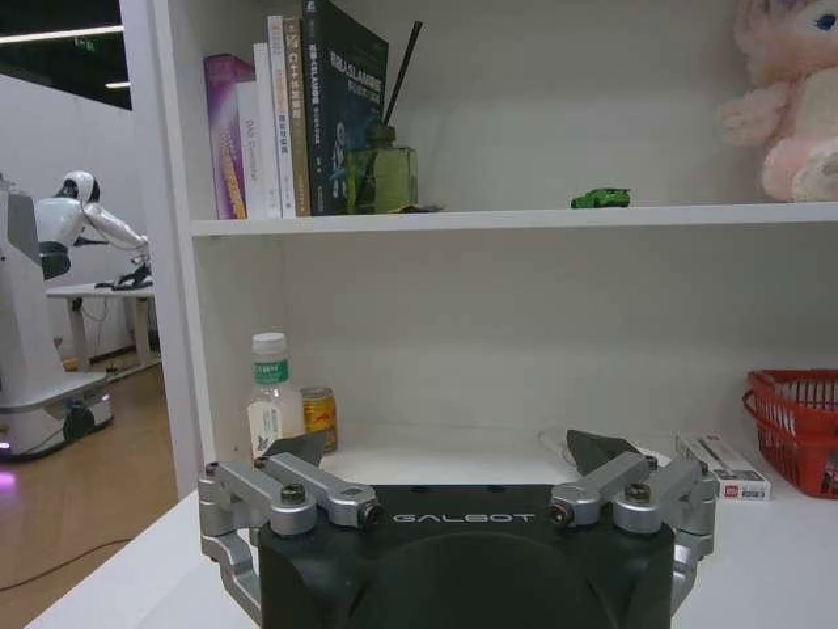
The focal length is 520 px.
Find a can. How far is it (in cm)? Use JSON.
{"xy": [317, 417], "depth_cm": 74.4}
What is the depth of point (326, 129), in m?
0.633
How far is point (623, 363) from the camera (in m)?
0.789
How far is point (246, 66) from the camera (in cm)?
67.0
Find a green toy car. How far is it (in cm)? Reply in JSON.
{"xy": [600, 198], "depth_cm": 58.5}
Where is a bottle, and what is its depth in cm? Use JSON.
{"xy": [267, 400], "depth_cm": 62.4}
